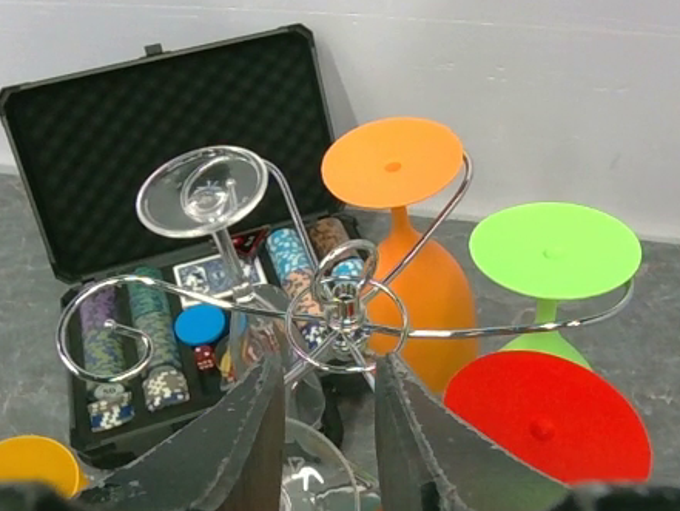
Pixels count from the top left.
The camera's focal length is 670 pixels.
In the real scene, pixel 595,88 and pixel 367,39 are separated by 0.25 m, point to point.
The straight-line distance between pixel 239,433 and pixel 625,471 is 0.18 m.
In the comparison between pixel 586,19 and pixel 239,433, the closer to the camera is pixel 239,433.
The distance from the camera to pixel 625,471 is 0.23 m.
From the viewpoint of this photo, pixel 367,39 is 0.74 m away.
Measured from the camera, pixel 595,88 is 0.71 m away.
